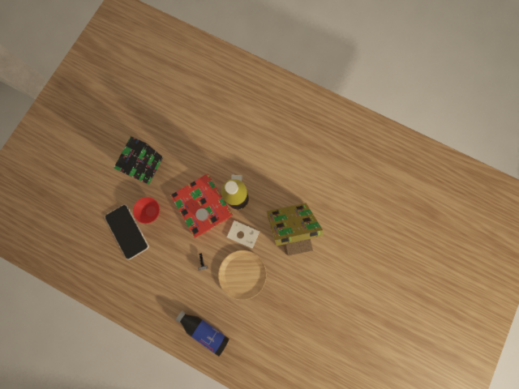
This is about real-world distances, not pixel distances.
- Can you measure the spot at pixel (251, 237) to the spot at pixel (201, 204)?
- 183 millimetres
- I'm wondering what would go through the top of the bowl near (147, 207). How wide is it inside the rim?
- 76 millimetres
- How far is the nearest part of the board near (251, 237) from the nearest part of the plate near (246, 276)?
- 12 millimetres
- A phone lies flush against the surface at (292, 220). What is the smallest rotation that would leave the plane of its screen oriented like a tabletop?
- 57°
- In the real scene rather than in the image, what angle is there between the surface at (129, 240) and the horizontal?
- 0°
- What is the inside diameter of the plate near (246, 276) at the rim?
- 139 millimetres
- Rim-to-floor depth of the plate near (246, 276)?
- 11 millimetres
